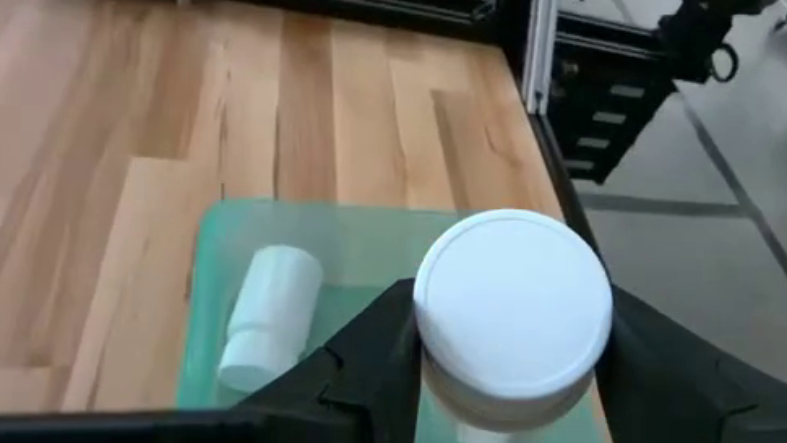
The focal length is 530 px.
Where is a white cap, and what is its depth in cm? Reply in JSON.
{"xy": [510, 322], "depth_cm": 9.0}
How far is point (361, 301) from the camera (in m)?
0.33
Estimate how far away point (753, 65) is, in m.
3.23
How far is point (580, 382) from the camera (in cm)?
8.8
